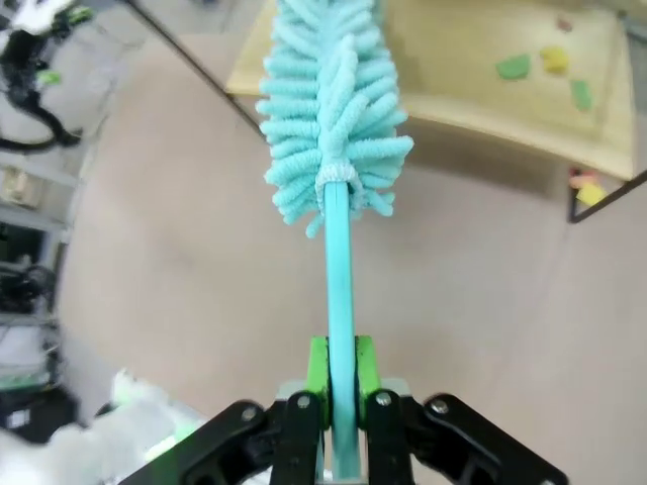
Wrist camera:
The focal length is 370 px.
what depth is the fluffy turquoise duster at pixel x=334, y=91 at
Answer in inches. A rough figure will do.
5 in
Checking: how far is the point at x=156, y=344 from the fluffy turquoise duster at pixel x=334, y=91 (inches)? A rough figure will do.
20 in
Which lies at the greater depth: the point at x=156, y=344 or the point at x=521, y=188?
The point at x=156, y=344
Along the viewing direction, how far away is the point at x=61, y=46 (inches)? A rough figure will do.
14 in
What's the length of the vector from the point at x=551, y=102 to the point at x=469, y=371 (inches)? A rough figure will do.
12 in
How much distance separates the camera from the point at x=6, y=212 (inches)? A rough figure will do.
53 in
